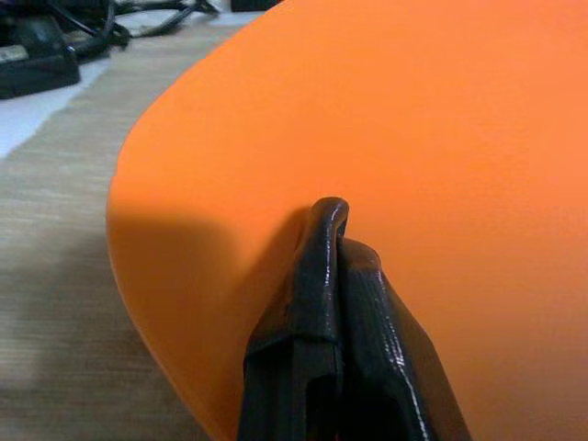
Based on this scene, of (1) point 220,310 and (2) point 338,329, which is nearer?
(2) point 338,329

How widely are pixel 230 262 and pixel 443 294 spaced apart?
0.182 feet

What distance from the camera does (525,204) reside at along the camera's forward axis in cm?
10.8

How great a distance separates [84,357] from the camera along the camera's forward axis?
0.104 m

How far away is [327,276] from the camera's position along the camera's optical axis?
0.070m

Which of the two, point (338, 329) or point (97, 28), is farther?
point (97, 28)

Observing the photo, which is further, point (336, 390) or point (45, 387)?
point (45, 387)

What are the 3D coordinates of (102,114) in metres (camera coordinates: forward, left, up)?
(0.230, 0.119, 0.066)

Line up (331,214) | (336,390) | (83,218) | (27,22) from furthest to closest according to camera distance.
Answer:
1. (27,22)
2. (83,218)
3. (331,214)
4. (336,390)

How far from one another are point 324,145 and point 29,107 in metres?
0.227

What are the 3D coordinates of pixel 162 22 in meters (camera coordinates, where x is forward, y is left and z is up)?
(0.340, 0.122, 0.183)

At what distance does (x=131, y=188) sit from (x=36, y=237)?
2.64 inches

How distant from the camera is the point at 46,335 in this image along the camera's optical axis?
0.111 metres

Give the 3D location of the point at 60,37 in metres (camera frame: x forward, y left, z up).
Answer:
(0.252, 0.160, 0.125)

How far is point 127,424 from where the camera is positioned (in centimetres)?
8.7

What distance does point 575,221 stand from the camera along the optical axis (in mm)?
103

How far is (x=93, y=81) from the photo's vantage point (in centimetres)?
27.0

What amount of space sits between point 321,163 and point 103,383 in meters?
0.089

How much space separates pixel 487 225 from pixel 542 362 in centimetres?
3.8

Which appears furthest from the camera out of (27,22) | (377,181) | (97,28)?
(97,28)

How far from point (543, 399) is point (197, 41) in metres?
0.344

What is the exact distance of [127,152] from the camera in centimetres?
11.9

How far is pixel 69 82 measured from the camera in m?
0.262
